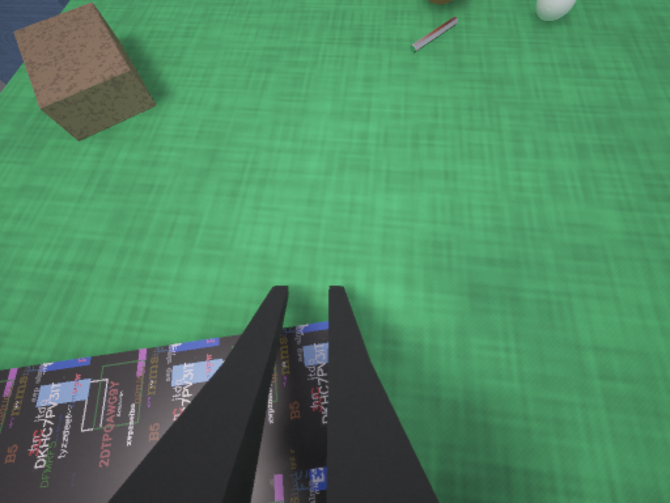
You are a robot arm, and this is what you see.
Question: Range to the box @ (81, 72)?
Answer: Roughly 0.174 meters from the viewpoint.

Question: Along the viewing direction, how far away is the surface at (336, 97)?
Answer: Around 0.195 meters.

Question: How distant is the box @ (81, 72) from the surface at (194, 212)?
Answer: About 0.113 meters, straight-line.

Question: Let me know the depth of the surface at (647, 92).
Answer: 0.186 meters.

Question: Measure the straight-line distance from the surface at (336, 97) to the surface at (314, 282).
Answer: Roughly 0.131 meters in a straight line.

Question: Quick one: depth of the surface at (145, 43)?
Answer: Its depth is about 0.225 meters.

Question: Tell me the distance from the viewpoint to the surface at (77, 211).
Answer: 0.169 meters from the camera.

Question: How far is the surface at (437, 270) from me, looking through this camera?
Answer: 0.147 meters or so.

